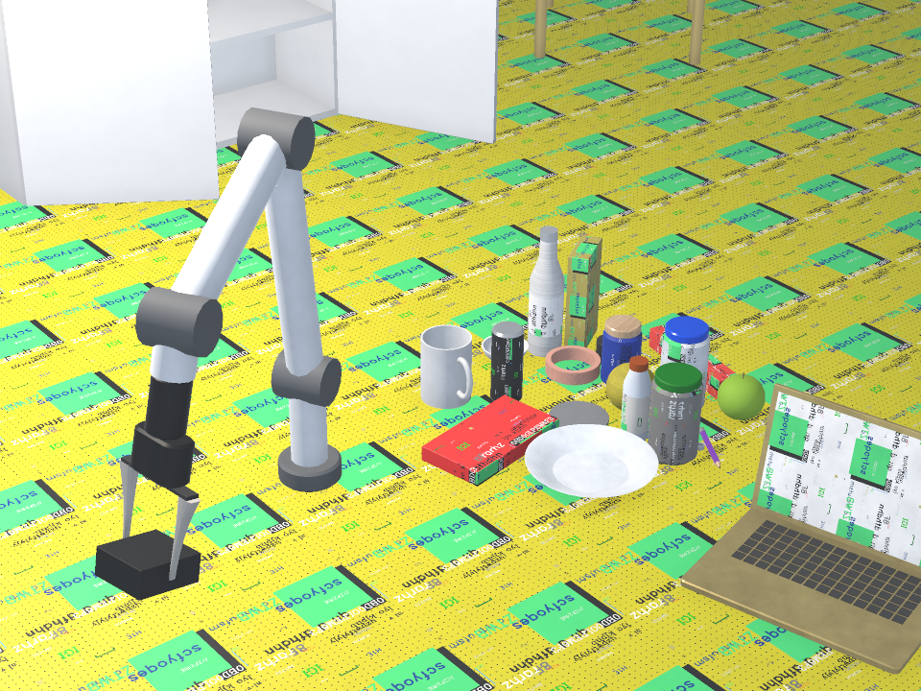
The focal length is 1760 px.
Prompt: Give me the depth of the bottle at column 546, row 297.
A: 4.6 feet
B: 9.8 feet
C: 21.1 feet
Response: B

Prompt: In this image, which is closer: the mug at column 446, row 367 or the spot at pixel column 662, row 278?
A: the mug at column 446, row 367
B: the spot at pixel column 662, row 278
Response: A

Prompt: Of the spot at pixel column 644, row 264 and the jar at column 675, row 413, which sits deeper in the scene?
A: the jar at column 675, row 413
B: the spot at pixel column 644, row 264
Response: B

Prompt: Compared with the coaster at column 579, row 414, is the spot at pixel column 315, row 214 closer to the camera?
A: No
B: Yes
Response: A

